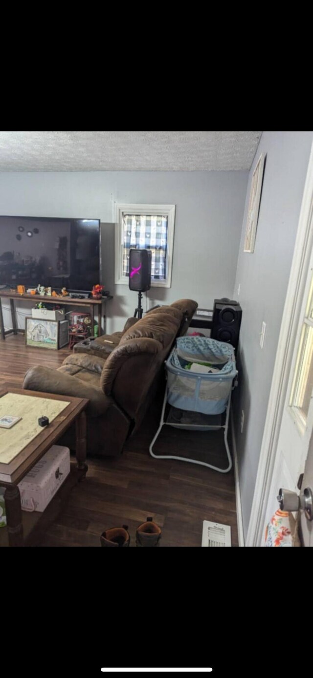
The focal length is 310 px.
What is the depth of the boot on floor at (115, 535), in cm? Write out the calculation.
Edges: (100, 536), (129, 536)
Real size ≈ 12.5 cm
Size in the image = 129 − 100 = 29 px
Depth = focal length × real size / size in the image = 310 × 12.5 / 29 = 133.6 cm
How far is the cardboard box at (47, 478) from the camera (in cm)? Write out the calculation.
Edges: (66, 447), (22, 510)
Real size ≈ 36.8 cm
Size in the image = √((66 − 22)² + (510 − 447)²) = 77 px
Depth = focal length × real size / size in the image = 310 × 36.8 / 77 = 148.2 cm
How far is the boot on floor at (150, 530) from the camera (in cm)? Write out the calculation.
Edges: (148, 517), (148, 547)
Real size ≈ 12.8 cm
Size in the image = 547 − 517 = 30 px
Depth = focal length × real size / size in the image = 310 × 12.8 / 30 = 132.3 cm
